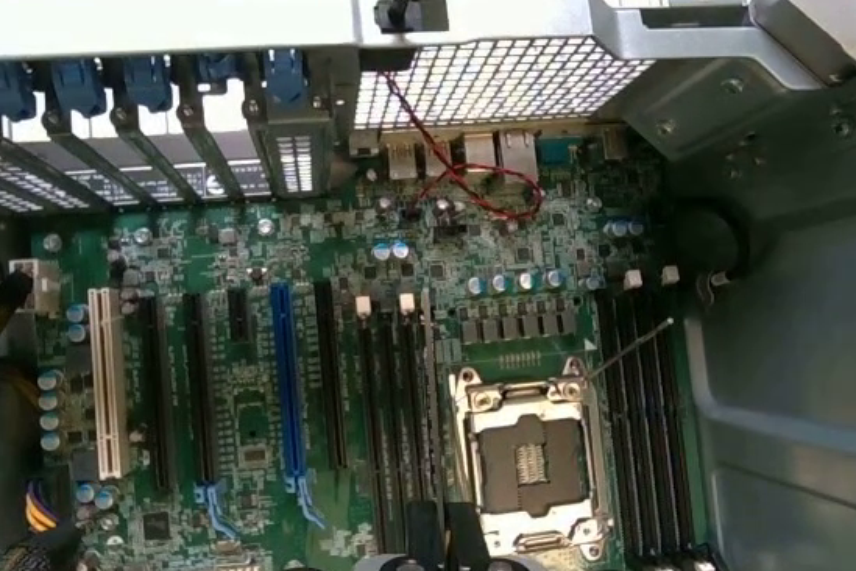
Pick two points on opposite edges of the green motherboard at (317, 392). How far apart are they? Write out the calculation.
Real size: about 29.3 cm
Endpoints: (54, 440), (645, 333)
Apparent size = sqrt((645 - 54)^2 + (440 - 333)^2) = 601 px
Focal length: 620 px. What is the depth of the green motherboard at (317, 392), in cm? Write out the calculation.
Distance = focal length * real size / apparent size = 620 * 29.3 / 601 = 30.2 cm
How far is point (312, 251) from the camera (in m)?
0.31
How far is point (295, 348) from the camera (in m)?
0.30
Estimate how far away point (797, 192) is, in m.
0.24
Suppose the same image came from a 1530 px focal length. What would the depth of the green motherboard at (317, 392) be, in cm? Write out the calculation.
Distance = focal length * real size / apparent size = 1530 * 29.3 / 601 = 74.6 cm
